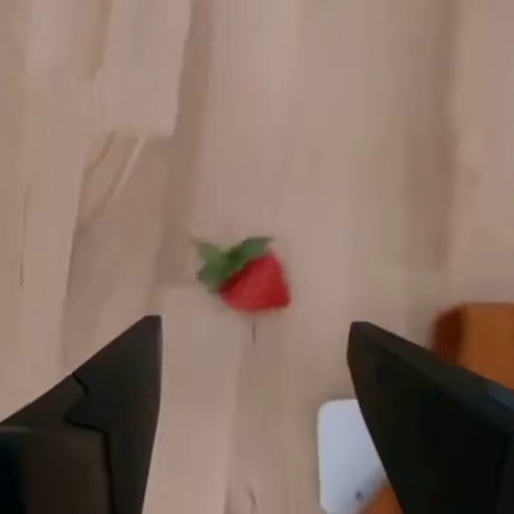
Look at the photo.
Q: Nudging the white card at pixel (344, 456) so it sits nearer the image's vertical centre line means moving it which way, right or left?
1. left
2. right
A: 1. left
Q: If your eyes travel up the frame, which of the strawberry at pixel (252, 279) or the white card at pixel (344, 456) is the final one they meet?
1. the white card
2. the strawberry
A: 2. the strawberry
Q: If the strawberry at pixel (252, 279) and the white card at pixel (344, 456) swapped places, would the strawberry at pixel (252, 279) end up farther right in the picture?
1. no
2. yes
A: 2. yes
